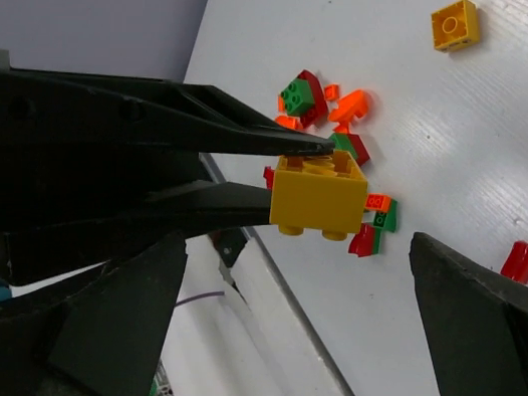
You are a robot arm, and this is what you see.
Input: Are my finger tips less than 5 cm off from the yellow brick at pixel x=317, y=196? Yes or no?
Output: yes
